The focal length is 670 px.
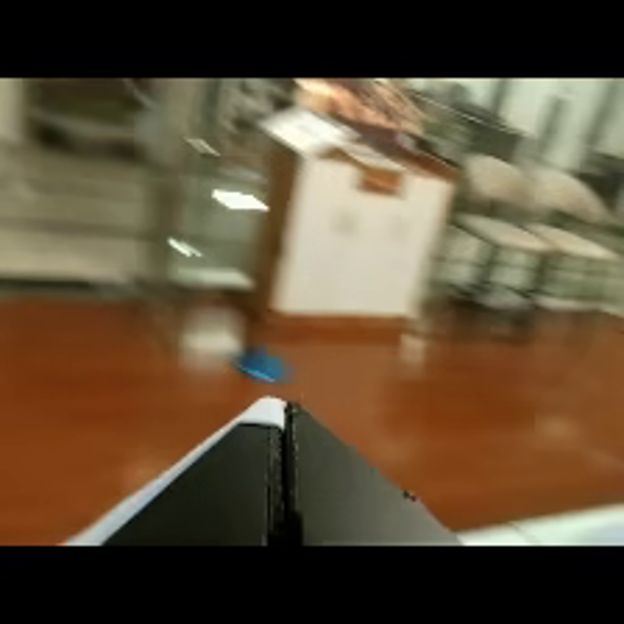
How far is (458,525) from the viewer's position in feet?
3.666
